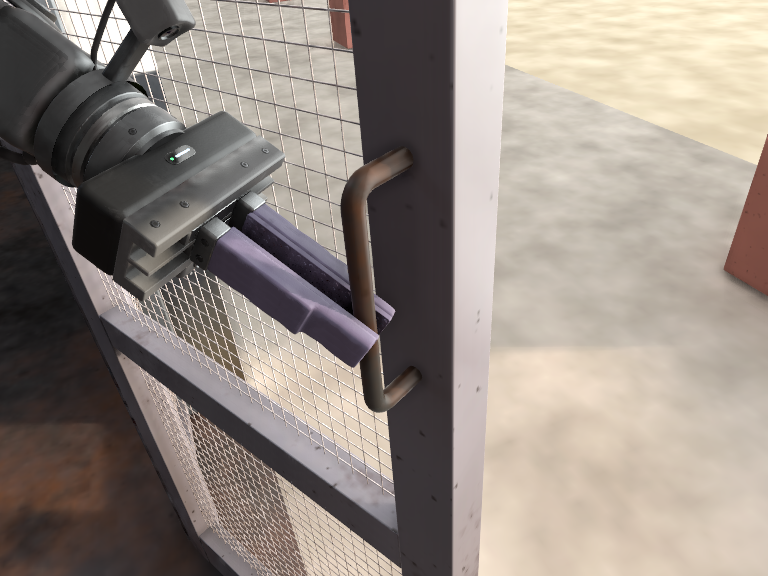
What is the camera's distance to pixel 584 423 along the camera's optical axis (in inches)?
57.84

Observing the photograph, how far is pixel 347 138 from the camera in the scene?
10.527 ft

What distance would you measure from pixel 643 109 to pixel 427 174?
149.49 inches

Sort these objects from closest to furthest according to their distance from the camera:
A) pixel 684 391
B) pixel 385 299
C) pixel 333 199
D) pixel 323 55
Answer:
1. pixel 385 299
2. pixel 684 391
3. pixel 333 199
4. pixel 323 55

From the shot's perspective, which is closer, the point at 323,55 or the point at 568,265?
the point at 568,265

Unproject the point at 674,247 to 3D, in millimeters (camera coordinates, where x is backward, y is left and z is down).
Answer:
(-2098, -1060, -148)

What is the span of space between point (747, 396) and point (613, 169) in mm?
1428

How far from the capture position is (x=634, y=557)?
117.9cm

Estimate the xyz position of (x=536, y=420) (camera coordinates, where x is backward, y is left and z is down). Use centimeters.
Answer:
(-148.8, -39.4, 34.3)

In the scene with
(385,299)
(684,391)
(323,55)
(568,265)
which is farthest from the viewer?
(323,55)

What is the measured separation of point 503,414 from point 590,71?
142.01 inches

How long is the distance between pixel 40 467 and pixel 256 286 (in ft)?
4.91

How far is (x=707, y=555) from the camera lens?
3.847ft

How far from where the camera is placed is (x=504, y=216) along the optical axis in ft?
7.78

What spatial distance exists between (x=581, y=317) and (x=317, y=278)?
5.358 ft

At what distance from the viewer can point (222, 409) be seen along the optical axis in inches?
26.52

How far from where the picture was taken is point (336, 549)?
4.059ft

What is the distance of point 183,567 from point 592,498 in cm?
90.8

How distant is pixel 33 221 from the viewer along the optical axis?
8.612ft

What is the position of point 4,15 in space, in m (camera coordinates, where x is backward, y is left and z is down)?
(-0.289, 0.191, -0.137)

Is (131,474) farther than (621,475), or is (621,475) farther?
(131,474)

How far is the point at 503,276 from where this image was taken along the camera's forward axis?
6.635 feet

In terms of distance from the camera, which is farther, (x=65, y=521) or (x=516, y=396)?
(x=516, y=396)
